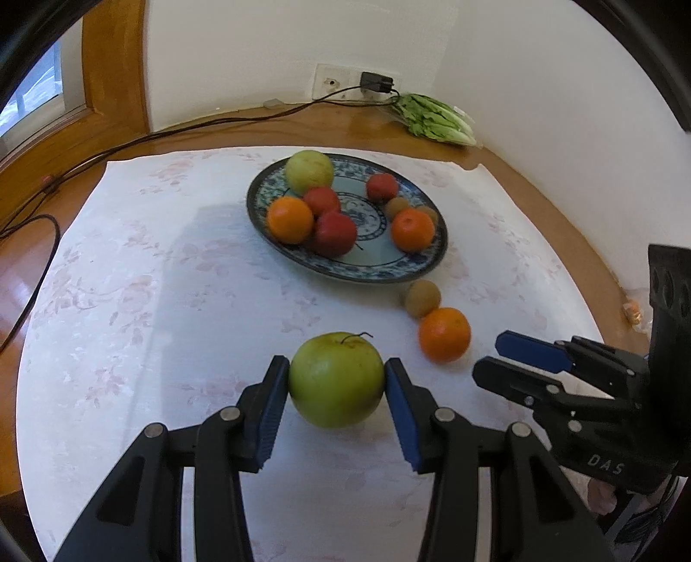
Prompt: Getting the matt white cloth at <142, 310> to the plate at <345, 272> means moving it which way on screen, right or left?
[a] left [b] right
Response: b

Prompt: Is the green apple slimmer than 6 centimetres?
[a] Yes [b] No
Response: a

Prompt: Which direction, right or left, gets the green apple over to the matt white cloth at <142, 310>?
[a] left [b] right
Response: a

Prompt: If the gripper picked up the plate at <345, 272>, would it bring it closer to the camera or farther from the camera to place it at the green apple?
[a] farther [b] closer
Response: b

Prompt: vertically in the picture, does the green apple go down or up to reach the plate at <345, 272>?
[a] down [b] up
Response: b

